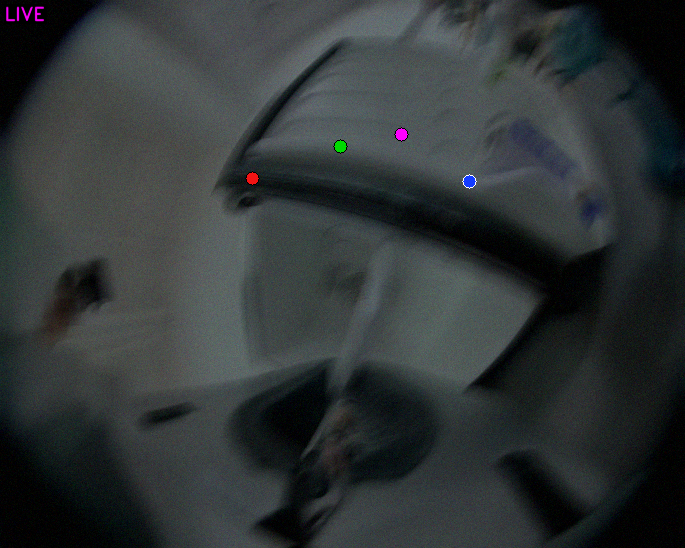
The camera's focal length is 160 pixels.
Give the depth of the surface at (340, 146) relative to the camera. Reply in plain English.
From the lens, the surface at (340, 146) is about 11.4 centimetres away.
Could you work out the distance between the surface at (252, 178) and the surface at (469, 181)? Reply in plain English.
Measured in 3D, the distance from the surface at (252, 178) to the surface at (469, 181) is 19.5 centimetres.
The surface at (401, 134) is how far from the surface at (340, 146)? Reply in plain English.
The vector from the surface at (340, 146) to the surface at (401, 134) has a length of 5.3 centimetres.
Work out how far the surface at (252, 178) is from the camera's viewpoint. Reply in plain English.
From the lens, the surface at (252, 178) is about 13.8 centimetres away.
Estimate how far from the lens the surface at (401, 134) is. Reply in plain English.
Along the camera's viewing axis, the surface at (401, 134) is 10.4 centimetres out.
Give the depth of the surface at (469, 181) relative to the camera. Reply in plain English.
The surface at (469, 181) lies at roughly 9.0 centimetres from the camera.
